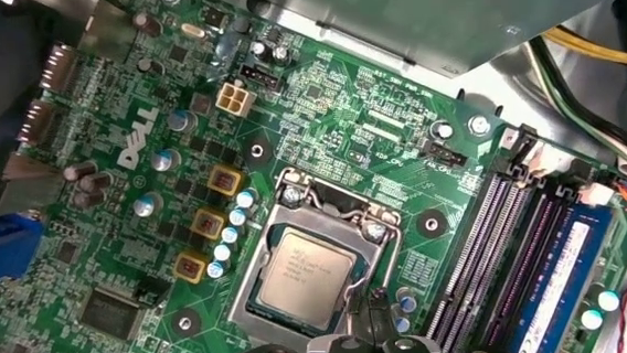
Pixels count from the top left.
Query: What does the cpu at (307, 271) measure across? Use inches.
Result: 1.2
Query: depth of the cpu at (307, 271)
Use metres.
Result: 0.169
